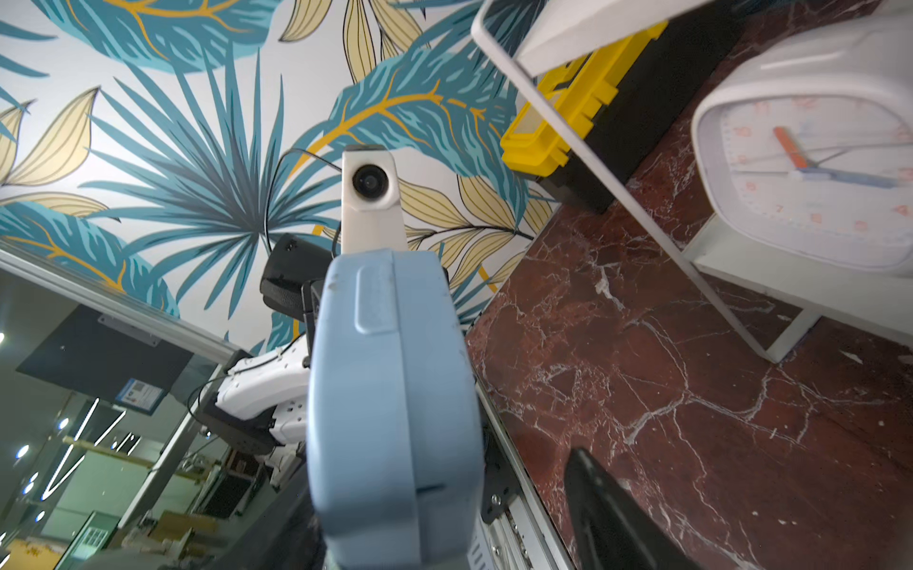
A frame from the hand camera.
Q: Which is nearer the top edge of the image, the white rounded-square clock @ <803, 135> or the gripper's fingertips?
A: The white rounded-square clock @ <803, 135>.
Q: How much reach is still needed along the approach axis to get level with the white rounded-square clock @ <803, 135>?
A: Approximately 8.9cm.
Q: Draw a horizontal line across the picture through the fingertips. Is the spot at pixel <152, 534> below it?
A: Yes.
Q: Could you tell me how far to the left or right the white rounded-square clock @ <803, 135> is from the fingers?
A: Right by 15.2cm.
